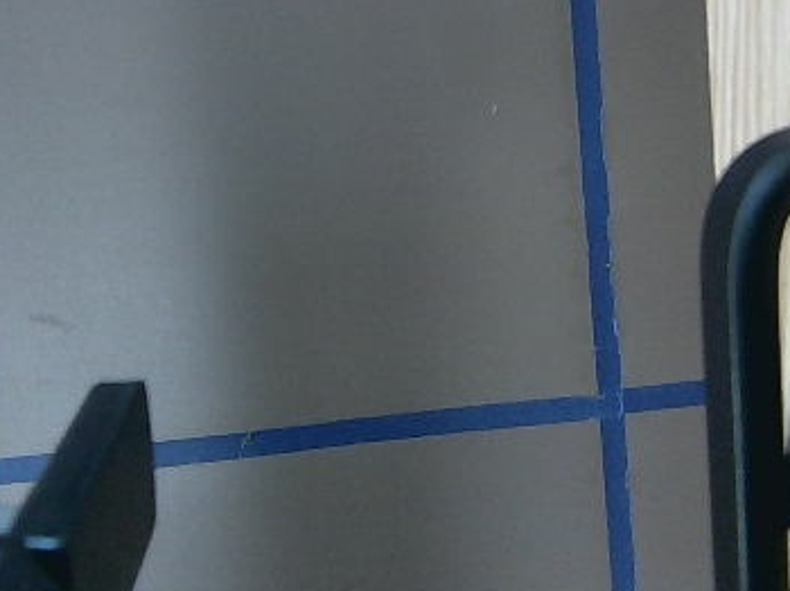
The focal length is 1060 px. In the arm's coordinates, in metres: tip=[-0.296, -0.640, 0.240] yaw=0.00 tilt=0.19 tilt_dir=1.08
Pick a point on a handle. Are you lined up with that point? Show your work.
Handle: pixel (743, 292)
Spot straight below the gripper: (380, 231)
Error right in the image ~ 0.036 m
Error up in the image ~ 0.019 m (as if seen from straight overhead; perspective puts the point's pixel below the landing spot)
Image right, in the arm's axes = (cos(yaw), sin(yaw)) = (cos(0.00), sin(0.00)) = (1.000, 0.000)
Image up, in the arm's axes = (-sin(yaw), cos(yaw)) = (0.000, 1.000)
Move = error right * image right + error up * image up = 0.036 * (1.000, 0.000) + 0.019 * (0.000, 1.000) = (0.036, 0.019) m
Goal = tip + move = (-0.296, -0.640) + (0.036, 0.019) = (-0.260, -0.621) m
Distance to move = sqrt(0.036**2 + 0.019**2) = 0.041 m
Lined up (within 0.02 m)? 0.041 >= 0.02, so no
